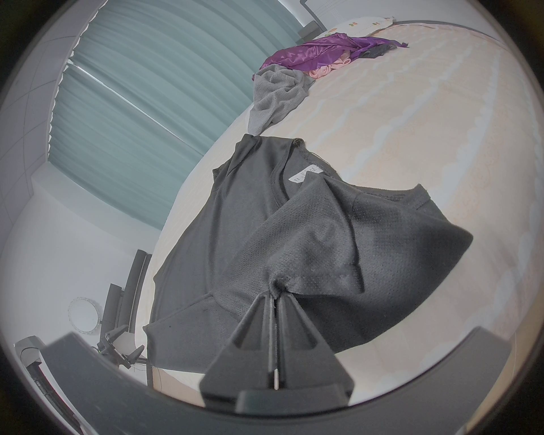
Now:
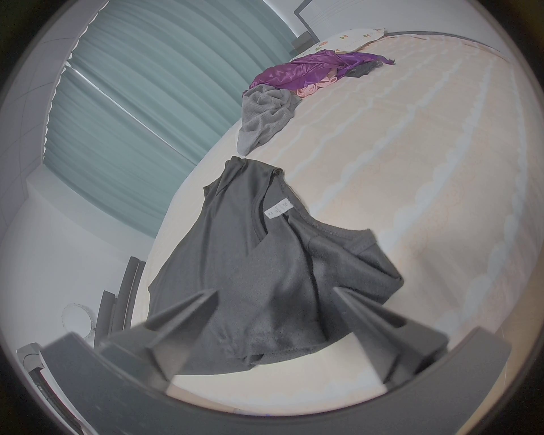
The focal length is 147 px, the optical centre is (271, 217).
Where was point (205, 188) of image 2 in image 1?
[214, 170]
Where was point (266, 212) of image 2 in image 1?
[291, 179]
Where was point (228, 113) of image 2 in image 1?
[235, 103]
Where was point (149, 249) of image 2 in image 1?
[155, 241]
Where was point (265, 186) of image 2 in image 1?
[284, 157]
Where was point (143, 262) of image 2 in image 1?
[149, 255]
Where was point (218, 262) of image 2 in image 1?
[230, 242]
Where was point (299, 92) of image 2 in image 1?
[312, 73]
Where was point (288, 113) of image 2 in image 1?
[302, 91]
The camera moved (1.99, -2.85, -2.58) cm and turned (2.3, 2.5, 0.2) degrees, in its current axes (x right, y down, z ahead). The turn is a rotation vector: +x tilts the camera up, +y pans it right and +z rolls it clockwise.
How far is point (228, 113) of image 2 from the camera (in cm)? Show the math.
In image 1: (235, 103)
Lens distortion: too large to triangulate
Depth by eye ≈ 125.2 cm
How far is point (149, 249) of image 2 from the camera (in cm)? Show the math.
In image 1: (155, 241)
Lens distortion: too large to triangulate
Depth by eye ≈ 196.4 cm
